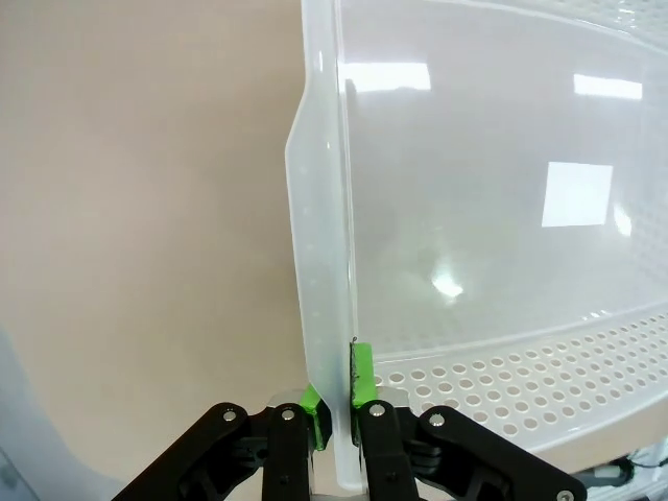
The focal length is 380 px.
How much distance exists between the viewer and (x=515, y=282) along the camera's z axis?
197mm

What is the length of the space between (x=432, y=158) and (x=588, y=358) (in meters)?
0.15

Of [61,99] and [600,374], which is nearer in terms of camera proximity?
[600,374]

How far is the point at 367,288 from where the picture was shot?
0.669 feet

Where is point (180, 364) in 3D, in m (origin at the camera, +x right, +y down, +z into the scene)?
(-0.118, 0.084, 0.268)

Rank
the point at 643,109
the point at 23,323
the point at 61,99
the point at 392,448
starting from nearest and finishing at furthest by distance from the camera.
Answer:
the point at 392,448 < the point at 643,109 < the point at 61,99 < the point at 23,323

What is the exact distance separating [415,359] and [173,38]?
0.802 ft

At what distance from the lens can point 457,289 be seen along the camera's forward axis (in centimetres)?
20.0

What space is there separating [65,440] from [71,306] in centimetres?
22.3

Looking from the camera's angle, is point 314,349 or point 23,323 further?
point 23,323

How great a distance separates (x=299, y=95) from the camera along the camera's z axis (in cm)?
20.0

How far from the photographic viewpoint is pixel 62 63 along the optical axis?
199mm

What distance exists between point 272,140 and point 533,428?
20.6 centimetres

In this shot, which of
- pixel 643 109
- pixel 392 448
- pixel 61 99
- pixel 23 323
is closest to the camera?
pixel 392 448

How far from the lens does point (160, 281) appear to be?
24.6 centimetres

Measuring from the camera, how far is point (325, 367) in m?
0.11

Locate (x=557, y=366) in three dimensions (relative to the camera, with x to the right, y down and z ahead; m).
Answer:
(0.125, 0.062, 0.179)

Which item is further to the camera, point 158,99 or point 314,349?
point 158,99

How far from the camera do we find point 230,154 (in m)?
0.21

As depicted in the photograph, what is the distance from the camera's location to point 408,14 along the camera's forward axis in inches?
6.28

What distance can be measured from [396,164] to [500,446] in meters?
0.14

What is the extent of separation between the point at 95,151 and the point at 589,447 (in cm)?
47.9

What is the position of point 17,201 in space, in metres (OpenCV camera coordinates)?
(-0.269, -0.046, 0.239)
